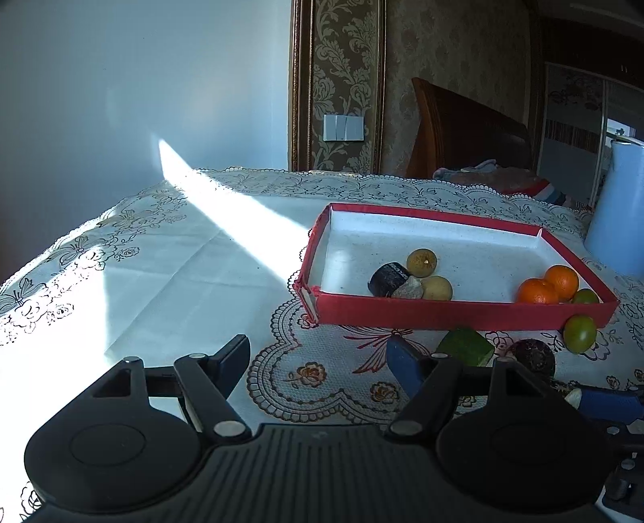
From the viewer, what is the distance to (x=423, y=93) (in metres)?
1.07

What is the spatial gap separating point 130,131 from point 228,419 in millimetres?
841

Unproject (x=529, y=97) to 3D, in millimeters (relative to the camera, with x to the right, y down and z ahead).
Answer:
(1893, -1531, 1868)

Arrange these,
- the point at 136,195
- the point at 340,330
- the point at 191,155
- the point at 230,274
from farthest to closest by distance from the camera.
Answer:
the point at 191,155 → the point at 136,195 → the point at 230,274 → the point at 340,330

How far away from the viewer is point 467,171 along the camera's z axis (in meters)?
1.27

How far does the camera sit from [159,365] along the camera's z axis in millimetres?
173

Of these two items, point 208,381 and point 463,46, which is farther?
point 463,46

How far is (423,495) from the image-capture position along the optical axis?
0.04 meters

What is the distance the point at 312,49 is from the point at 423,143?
2.112 ft

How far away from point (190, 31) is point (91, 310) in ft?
2.59

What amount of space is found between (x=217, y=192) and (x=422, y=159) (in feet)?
3.21

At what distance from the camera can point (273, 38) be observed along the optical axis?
2.257 feet

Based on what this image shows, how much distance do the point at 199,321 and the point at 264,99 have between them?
2.548 feet

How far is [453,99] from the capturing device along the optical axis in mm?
1194

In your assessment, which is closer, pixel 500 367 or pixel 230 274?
pixel 500 367

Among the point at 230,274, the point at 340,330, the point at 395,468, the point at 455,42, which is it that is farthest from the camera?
the point at 455,42

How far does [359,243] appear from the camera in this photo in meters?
0.34

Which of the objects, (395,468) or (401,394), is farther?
(401,394)

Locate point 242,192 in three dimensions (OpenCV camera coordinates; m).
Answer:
(-0.134, -0.135, 0.517)

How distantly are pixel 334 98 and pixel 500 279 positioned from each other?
2.682ft

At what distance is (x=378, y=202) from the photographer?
487 millimetres

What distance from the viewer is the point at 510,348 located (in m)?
0.17

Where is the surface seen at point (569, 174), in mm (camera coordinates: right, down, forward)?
(2838, -1062, 2387)
